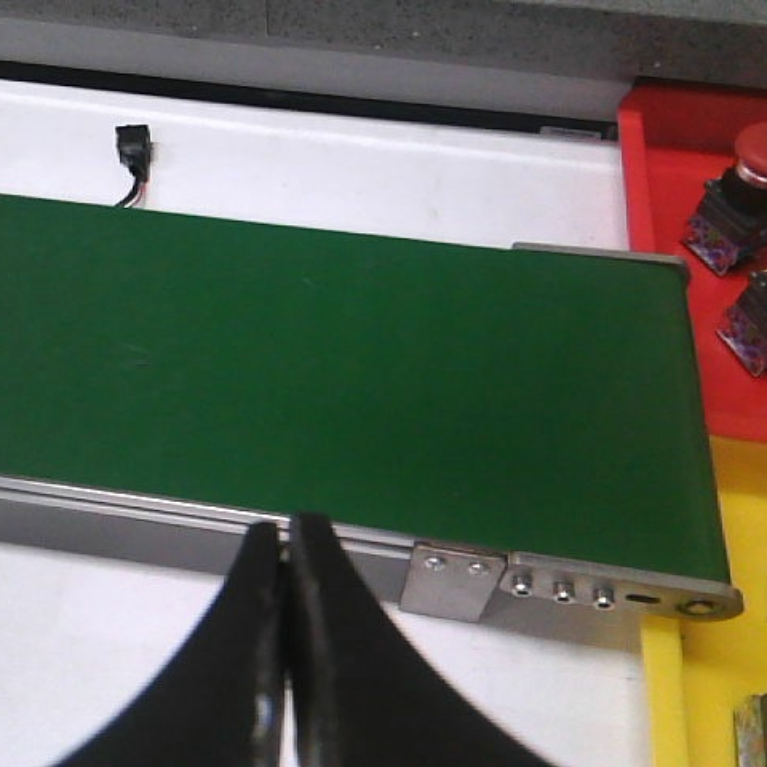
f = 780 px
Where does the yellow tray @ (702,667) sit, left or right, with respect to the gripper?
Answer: Right
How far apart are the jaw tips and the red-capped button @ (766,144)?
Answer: ~38.4 cm
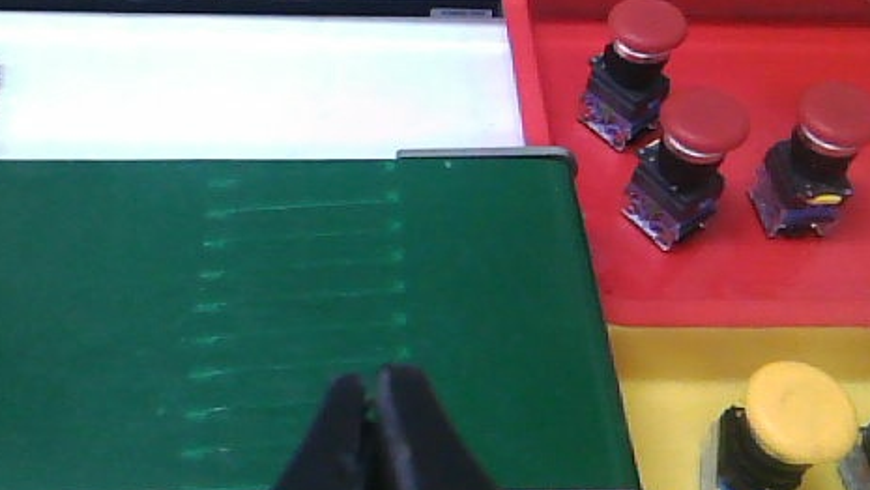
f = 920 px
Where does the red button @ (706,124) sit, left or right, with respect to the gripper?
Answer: Right
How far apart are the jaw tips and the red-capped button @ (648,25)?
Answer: ~37.0 cm
